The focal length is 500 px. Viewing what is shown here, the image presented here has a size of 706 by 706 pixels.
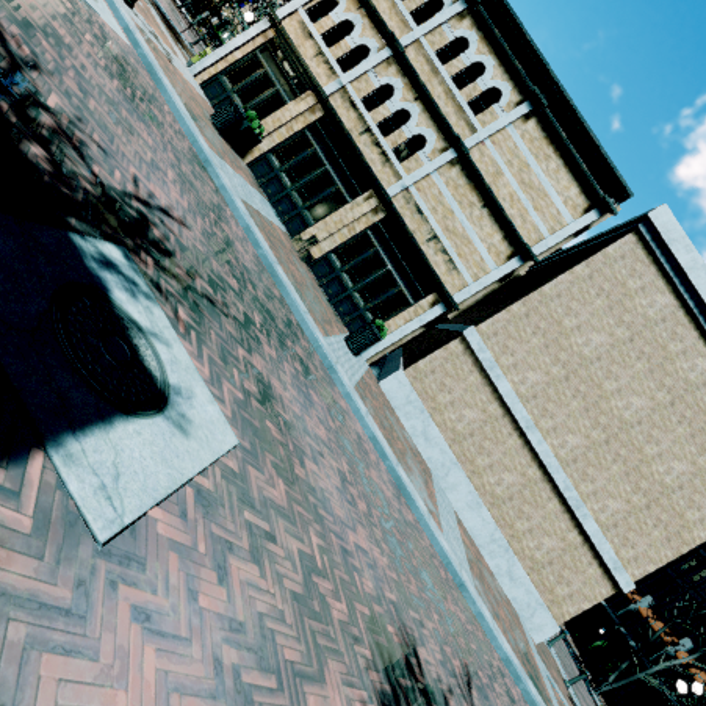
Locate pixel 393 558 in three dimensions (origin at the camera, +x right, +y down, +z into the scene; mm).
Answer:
(573, 2781, 7162)

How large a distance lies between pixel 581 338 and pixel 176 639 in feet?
49.9

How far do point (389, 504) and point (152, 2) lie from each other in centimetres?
1968

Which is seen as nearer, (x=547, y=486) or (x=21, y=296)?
(x=21, y=296)

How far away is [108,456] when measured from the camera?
2.92 m

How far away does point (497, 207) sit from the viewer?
15.3 m

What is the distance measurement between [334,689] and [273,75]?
17007mm

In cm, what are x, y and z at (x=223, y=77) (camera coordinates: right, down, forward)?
(-434, -927, 1617)

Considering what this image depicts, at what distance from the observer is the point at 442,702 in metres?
5.81

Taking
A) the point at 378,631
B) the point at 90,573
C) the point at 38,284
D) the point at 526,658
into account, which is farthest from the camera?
the point at 526,658

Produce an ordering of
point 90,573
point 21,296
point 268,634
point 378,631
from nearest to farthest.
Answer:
point 90,573 < point 21,296 < point 268,634 < point 378,631

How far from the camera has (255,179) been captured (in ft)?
53.5

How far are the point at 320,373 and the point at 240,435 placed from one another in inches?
187

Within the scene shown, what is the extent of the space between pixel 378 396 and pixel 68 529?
11958 millimetres

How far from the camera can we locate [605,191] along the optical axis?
49.3 feet

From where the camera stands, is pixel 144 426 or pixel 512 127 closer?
pixel 144 426

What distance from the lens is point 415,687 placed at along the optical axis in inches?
209

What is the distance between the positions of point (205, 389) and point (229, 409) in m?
0.35

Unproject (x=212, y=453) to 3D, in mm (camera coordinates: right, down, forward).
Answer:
(-1088, 755, 4020)

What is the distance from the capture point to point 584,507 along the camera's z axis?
15.7m

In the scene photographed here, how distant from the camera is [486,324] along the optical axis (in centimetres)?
1572

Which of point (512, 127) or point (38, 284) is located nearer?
point (38, 284)

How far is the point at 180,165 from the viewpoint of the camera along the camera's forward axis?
27.3 feet
